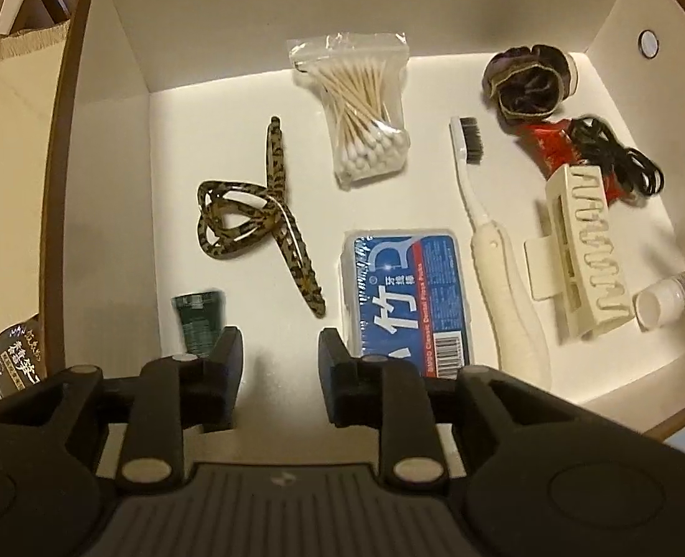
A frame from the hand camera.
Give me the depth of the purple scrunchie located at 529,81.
About 9.8 in.
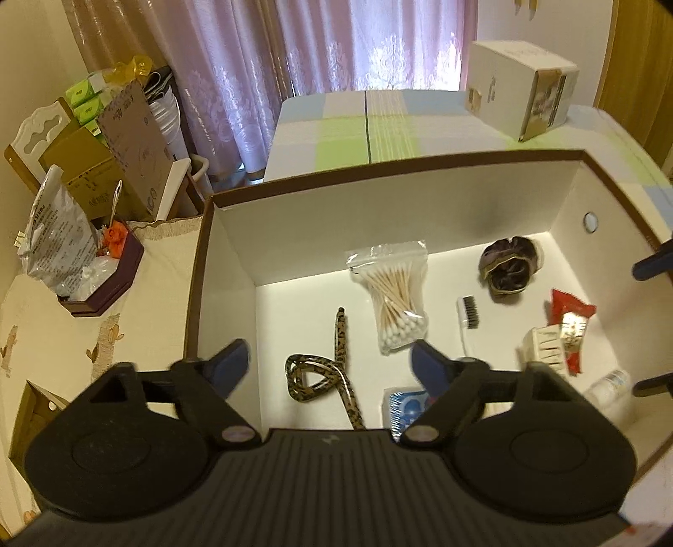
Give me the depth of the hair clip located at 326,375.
About 9.3 in.
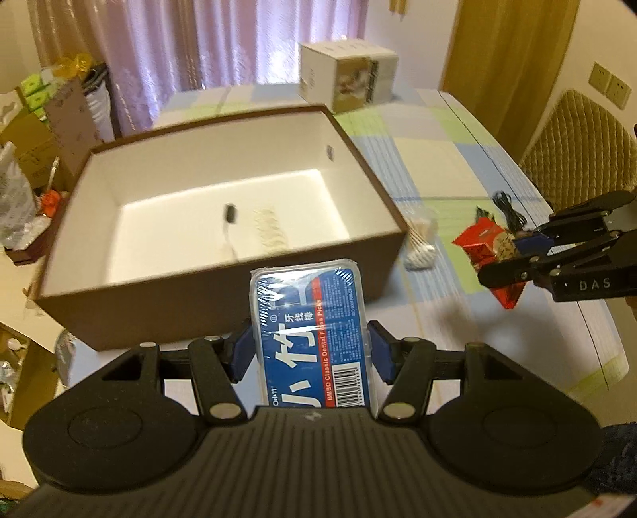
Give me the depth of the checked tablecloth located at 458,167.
About 19.9 in.
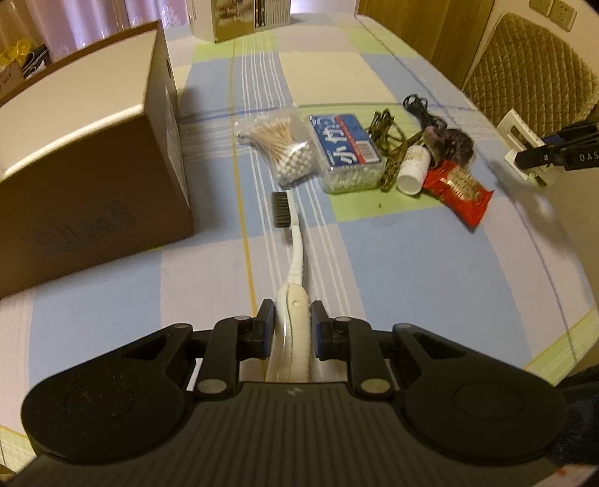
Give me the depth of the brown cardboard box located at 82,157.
About 4.6 in.
